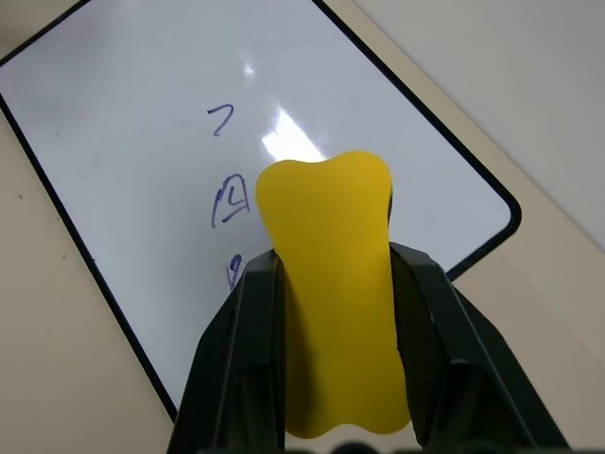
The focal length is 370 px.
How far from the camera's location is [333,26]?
0.22 meters

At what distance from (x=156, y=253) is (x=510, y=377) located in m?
0.19

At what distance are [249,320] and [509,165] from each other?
18.5cm

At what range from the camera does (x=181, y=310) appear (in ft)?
0.66

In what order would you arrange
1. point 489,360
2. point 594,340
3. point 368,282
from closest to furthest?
1. point 489,360
2. point 368,282
3. point 594,340

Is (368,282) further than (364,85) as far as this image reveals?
No

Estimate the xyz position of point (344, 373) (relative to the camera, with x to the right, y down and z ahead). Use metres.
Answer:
(0.011, 0.034, 0.086)

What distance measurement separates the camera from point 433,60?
21.4 cm

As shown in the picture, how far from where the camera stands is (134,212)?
0.21m

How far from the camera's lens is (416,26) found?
21.9 cm

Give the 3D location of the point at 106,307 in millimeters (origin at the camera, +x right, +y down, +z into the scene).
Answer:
(-106, 45, 206)

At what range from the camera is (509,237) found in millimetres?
189

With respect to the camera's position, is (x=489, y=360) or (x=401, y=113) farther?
(x=401, y=113)

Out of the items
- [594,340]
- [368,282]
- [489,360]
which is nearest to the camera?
[489,360]

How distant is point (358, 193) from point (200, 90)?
6.44 inches

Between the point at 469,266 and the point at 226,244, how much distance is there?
12.7cm

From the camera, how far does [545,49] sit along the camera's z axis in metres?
0.21

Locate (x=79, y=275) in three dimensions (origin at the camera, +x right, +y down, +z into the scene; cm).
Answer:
(-12.3, 2.8, 20.9)

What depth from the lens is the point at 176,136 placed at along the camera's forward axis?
0.712 feet

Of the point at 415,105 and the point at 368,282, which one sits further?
the point at 415,105

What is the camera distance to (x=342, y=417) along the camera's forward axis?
0.09m

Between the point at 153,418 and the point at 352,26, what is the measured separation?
0.801 feet

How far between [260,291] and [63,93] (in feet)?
0.76
